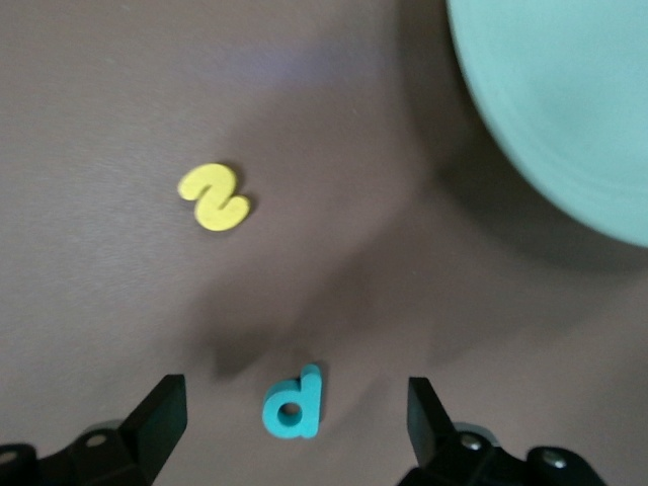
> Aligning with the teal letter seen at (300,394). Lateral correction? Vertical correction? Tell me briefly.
It needs 0 mm to the left and 3 mm down.
